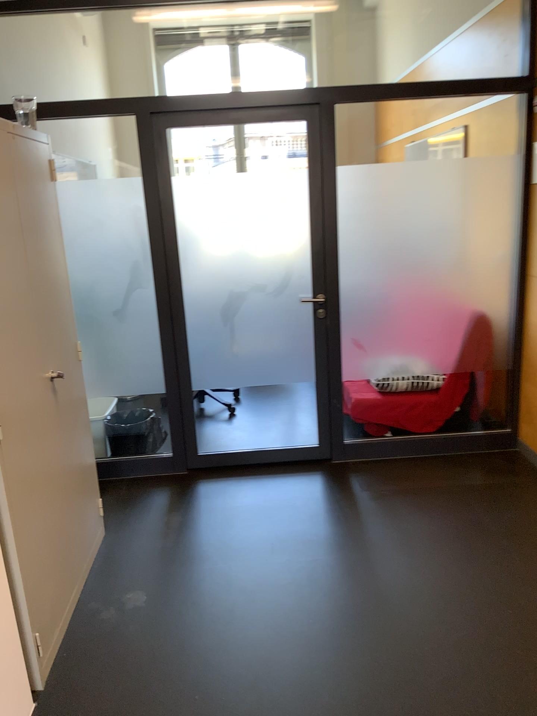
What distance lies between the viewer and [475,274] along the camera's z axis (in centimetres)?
347

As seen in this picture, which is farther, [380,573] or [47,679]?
[380,573]

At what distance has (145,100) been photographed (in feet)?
10.3

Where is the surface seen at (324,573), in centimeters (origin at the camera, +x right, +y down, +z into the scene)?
(25, 96, 256)

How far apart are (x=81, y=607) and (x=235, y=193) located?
7.21ft

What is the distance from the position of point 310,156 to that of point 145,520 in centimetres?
213

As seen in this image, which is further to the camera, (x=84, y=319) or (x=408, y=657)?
(x=84, y=319)

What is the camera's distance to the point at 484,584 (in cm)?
243

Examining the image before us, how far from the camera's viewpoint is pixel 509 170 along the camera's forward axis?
3.36 metres

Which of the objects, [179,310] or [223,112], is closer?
[223,112]

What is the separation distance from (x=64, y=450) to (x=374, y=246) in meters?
2.01

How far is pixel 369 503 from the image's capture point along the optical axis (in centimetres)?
313

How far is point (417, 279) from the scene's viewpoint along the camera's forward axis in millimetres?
3453

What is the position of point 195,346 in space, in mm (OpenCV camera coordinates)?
(-423, -20, 3518)

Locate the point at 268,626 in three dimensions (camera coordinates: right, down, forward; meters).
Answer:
(0.00, 1.05, 2.26)

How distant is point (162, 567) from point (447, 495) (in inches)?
60.2

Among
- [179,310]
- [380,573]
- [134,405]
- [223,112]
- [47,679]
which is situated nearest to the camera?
[47,679]

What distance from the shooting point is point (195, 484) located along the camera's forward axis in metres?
3.48

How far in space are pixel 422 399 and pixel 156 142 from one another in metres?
2.16

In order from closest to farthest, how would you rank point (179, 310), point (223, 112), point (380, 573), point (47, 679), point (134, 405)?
point (47, 679) < point (380, 573) < point (223, 112) < point (179, 310) < point (134, 405)

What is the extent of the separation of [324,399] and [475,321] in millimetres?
1018

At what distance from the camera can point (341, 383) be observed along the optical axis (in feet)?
11.8

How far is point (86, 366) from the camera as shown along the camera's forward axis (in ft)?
11.3
